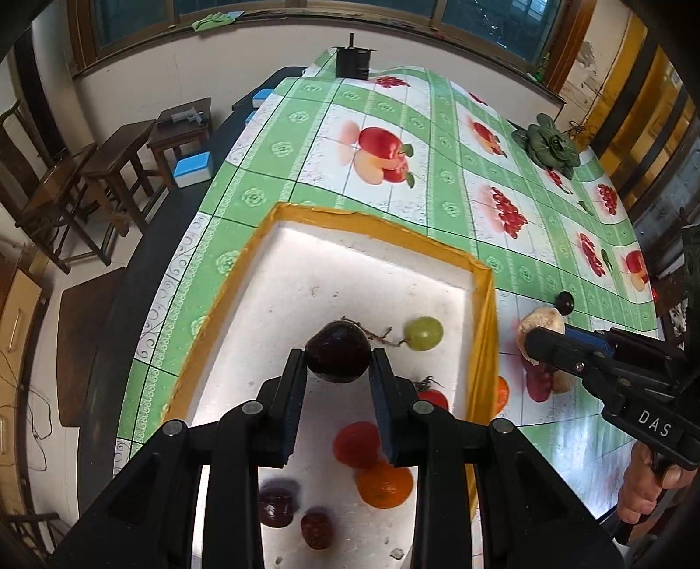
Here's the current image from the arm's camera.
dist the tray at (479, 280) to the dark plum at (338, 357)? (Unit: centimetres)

About 15.4 cm apart.

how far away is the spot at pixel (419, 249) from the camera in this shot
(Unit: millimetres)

Looks like 204 mm.

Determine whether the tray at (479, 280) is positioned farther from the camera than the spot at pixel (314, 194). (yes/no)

No.

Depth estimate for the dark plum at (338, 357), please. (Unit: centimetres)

It's 11.3 cm away.

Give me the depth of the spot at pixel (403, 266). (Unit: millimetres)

I'd say 229 mm.

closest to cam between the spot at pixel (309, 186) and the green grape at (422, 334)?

The green grape at (422, 334) is closer to the camera.

